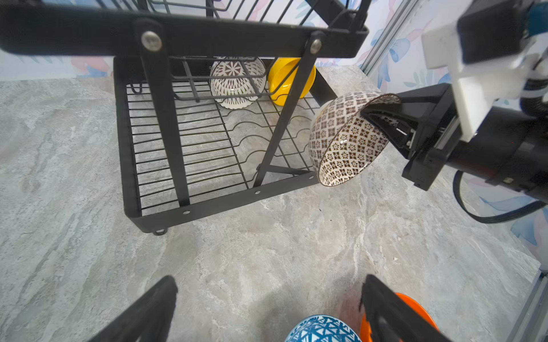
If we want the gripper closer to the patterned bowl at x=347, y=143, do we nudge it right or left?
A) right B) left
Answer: A
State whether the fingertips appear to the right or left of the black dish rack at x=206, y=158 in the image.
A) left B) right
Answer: B
